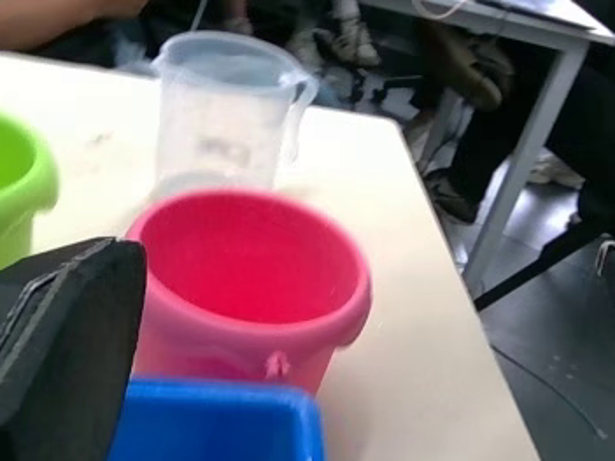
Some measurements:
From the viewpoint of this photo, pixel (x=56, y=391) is 2.6 inches away.
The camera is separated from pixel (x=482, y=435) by 14.3 inches.
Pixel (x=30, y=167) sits 13.3 inches from the camera.
